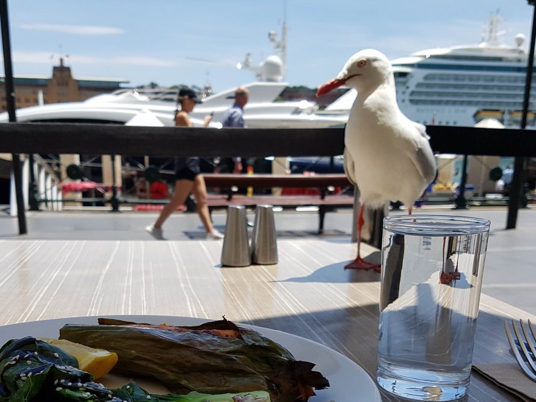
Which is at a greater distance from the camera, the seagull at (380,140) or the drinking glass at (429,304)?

the seagull

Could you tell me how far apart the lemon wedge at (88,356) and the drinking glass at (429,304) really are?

22.3 centimeters

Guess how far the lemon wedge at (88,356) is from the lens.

52.7 centimeters

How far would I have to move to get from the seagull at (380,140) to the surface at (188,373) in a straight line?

65.8 centimeters

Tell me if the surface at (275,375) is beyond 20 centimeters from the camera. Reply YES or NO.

YES

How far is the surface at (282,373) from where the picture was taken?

51.3 centimeters

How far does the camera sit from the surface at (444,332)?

55.5 centimeters

